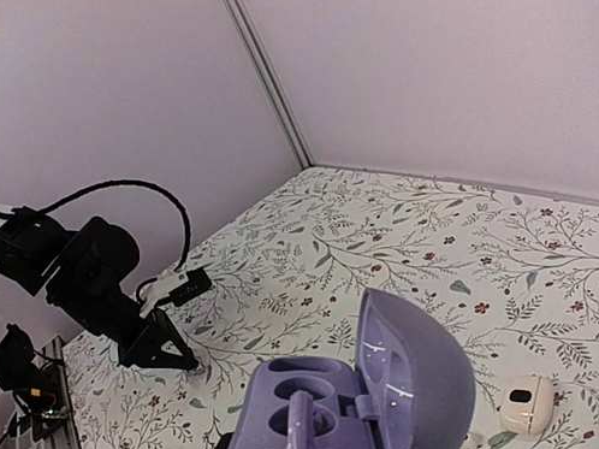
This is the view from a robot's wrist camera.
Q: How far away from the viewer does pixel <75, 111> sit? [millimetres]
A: 728 millimetres, roughly.
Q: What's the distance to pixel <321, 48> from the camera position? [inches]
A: 30.0 inches or so.
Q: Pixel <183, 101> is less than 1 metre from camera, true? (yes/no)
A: yes
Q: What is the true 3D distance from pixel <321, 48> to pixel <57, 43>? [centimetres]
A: Close to 53.9 centimetres.
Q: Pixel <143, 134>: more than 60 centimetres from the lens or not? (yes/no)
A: yes
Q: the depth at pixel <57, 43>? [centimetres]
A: 67.6 centimetres from the camera.
